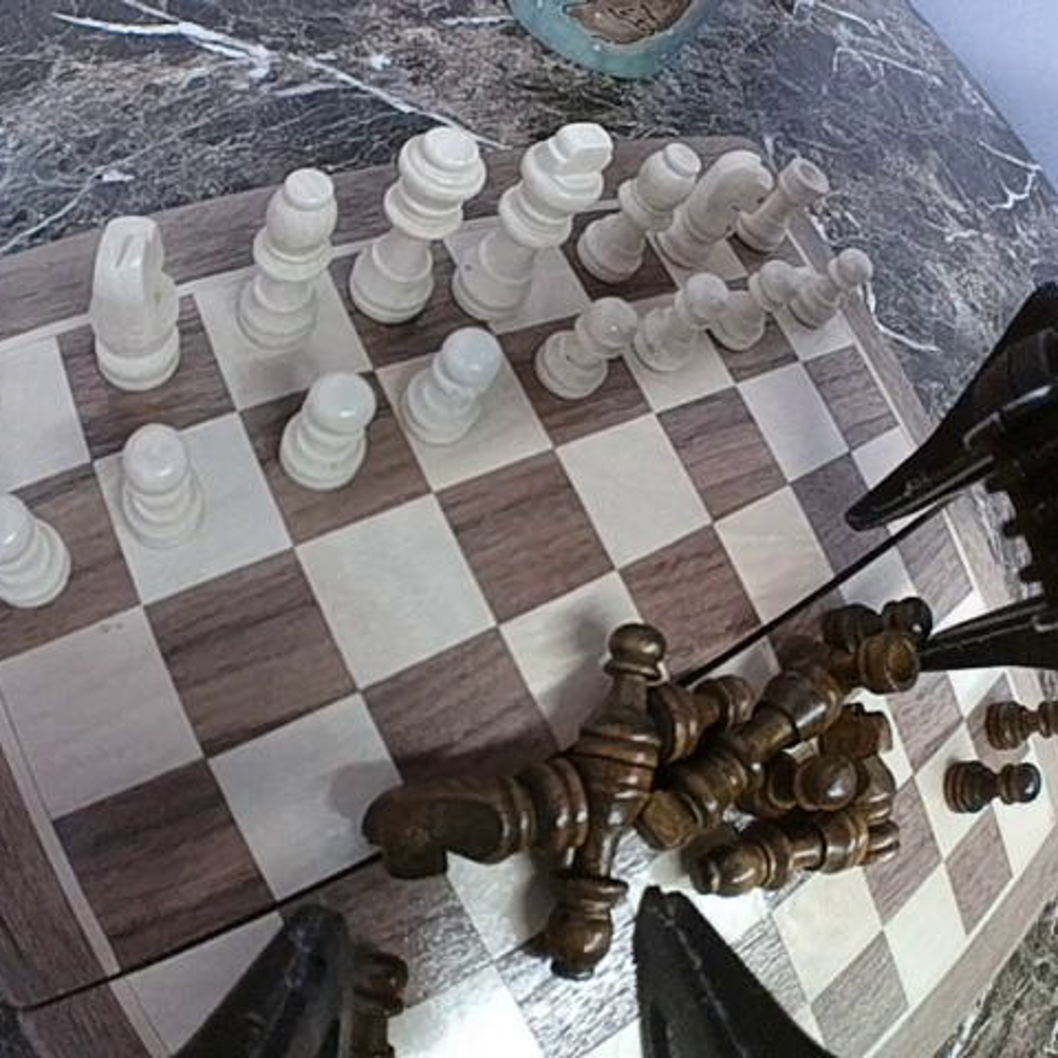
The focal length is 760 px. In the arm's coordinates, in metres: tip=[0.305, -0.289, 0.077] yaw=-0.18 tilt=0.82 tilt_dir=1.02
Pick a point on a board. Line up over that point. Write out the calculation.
Board: pixel (150, 759)
Where the gripper would land: (415, 896)
Gap right in the image ≈ -0.048 m
Gap up in the image ≈ 0.024 m
Image right, in the arm's axes = (cos(yaw), sin(yaw)) = (cos(-0.18), sin(-0.18)) = (0.984, -0.179)
Image up, in the arm's axes = (-sin(yaw), cos(yaw)) = (0.179, 0.984)
Move = gap right × image right + gap up × image up = -0.048 × (0.984, -0.179) + 0.024 × (0.179, 0.984) = (-0.043, 0.032) m
New position = tip + move = (0.305, -0.289) + (-0.043, 0.032) = (0.262, -0.257) m
Length of the move = √((-0.043)² + 0.032²) = 0.054 m
Lined up before moving (within 0.02 m)? 0.054 ≥ 0.02, so no
